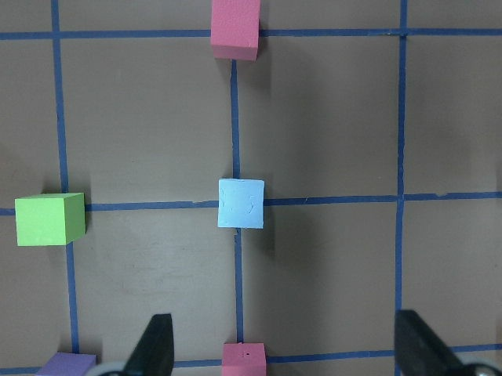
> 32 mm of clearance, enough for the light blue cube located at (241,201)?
no
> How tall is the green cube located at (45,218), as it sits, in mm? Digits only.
61
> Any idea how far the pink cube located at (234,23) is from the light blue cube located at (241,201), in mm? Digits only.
224
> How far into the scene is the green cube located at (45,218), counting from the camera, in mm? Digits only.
453
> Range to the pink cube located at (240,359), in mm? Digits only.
503
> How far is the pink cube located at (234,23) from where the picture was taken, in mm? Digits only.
455
